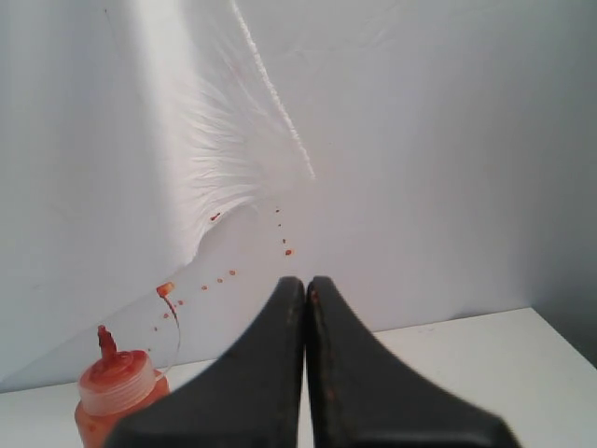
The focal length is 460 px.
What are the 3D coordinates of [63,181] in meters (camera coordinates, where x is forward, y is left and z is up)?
(0.569, 0.287, 0.028)

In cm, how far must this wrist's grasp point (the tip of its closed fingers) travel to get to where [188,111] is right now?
46.1

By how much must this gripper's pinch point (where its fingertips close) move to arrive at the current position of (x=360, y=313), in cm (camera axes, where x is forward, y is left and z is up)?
(55.4, -9.0, -12.6)

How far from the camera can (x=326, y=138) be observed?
0.60 metres

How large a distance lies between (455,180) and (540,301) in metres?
0.23

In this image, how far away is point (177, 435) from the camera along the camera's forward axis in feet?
0.17

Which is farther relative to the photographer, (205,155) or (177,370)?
(177,370)

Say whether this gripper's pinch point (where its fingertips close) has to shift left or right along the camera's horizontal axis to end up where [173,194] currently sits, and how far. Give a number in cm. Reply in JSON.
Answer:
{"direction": "left", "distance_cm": 14.7}

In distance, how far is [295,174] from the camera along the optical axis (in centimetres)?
60.1

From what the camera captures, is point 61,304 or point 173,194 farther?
point 61,304

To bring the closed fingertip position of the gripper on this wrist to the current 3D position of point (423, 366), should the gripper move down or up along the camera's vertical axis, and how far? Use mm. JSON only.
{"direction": "down", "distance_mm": 172}

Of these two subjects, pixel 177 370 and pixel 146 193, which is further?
pixel 177 370

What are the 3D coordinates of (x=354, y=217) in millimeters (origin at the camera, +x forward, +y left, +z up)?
(634, -79, -19)

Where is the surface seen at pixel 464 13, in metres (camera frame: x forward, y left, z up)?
(0.561, -0.201, 0.230)

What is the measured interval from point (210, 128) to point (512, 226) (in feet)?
1.41

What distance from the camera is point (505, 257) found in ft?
2.14

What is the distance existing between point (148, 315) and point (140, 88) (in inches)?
12.80

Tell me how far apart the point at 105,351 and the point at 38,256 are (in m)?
0.32

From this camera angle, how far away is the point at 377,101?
58.9 cm

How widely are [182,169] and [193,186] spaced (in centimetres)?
2.5

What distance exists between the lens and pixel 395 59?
0.57 metres

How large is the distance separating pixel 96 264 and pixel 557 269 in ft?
2.08

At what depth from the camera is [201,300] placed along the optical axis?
2.163ft

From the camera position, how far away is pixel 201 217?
566 mm

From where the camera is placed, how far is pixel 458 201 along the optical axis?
630mm
